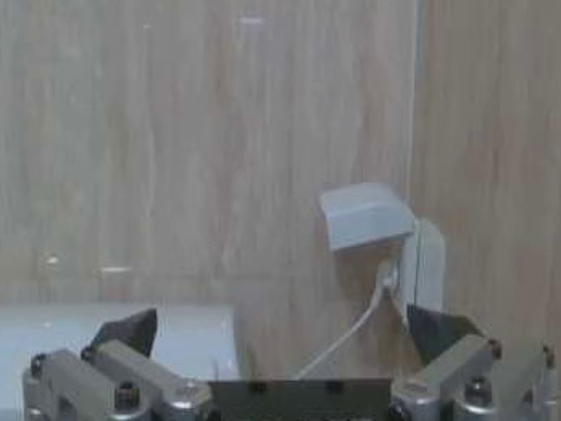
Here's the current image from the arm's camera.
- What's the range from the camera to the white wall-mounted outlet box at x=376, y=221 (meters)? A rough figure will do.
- 0.65 meters.
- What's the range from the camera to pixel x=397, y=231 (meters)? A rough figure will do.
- 0.65 meters.
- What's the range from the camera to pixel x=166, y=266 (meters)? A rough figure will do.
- 0.79 meters.
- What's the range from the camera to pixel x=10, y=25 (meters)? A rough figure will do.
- 0.71 meters.
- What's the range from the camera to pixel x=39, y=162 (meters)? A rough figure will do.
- 0.75 meters.
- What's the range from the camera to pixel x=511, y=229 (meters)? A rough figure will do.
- 0.50 meters.
